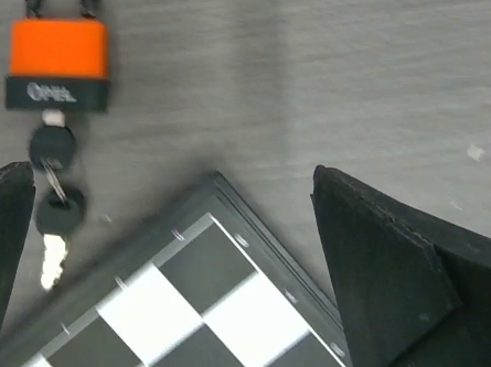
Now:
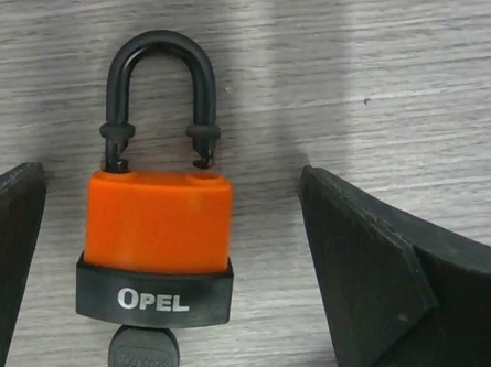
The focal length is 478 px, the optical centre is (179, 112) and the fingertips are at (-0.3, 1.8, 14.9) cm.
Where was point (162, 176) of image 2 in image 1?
[61, 20]
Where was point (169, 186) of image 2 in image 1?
[62, 22]
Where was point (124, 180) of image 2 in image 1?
[35, 20]
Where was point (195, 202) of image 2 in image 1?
[79, 30]
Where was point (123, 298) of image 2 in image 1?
[32, 92]
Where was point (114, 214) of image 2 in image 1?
[28, 41]
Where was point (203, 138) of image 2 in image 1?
out of view
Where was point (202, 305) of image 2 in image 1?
[85, 99]
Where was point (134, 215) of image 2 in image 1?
[40, 41]
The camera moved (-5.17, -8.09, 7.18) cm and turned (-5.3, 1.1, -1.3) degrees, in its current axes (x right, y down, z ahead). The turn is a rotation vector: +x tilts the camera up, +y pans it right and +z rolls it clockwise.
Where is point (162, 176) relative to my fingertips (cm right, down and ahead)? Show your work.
Match in image 1: (61, 20)
Lens distortion: small
With the camera's turn undone = (61, 20) rotated by (5.3, -1.1, 1.3) degrees = (51, -30)
Disparity in y = -30 - 176 = -206 px
Pixels from centre = -30 - 112 = -142 px
Depth = (focal length * move down - pixels from centre * move ahead) / disparity = (478 * (-8.09) - (-142) * 7.18) / (-206) = (-3867.02 - (-1019.56)) / (-206) = -2847.46 / (-206) = 13.8 cm
Right of the camera = (x - centre x) * depth / focal length = (162 - 179) * 13.8 / 478 = -0.5 cm
Down from the camera = (y - centre y) * depth / focal length = (176 - 112) * 13.8 / 478 = 1.8 cm
Offset = (right, down, depth) - fingertips = (-0.5, 1.8, 13.8) - (-0.3, 1.8, 14.9) = (-0.2, 0.0, -1.1) cm
Between the fingers? yes
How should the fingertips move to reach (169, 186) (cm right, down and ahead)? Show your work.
Match in image 1: (62, 22)
Lens distortion: small
With the camera's turn undone = (62, 22) rotated by (5.3, -1.1, 1.3) degrees = (52, -28)
Disparity in y = -28 - 186 = -214 px
Pixels from centre = -28 - 112 = -140 px
Depth = (focal length * move down - pixels from centre * move ahead) / disparity = (478 * (-8.09) - (-140) * 7.18) / (-214) = (-3867.02 - (-1005.2)) / (-214) = -2861.82 / (-214) = 13.4 cm
Right of the camera = (x - centre x) * depth / focal length = (169 - 179) * 13.4 / 478 = -0.3 cm
Down from the camera = (y - centre y) * depth / focal length = (186 - 112) * 13.4 / 478 = 2.1 cm
Offset = (right, down, depth) - fingertips = (-0.3, 2.1, 13.4) - (-0.3, 1.8, 14.9) = (0.0, 0.3, -1.5) cm
Between the fingers? maybe
